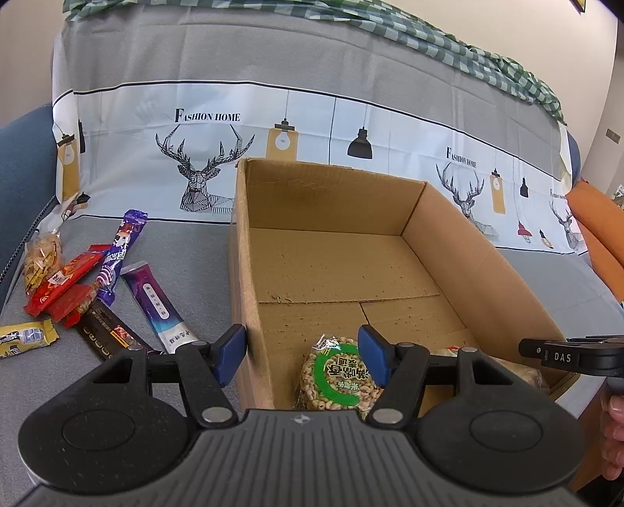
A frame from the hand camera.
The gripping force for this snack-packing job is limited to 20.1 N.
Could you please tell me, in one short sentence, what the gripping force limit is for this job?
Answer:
The gripping force limit is 20.1 N.
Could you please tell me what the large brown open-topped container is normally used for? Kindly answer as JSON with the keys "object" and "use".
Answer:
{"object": "cardboard box", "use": "storing, packing or carrying items"}
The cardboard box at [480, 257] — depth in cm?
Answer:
31.5 cm.
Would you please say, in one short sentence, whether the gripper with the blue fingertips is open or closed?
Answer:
The gripper is open, with its blue fingertips spread apart.
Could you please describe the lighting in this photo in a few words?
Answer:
Bright, fairly even indoor lighting
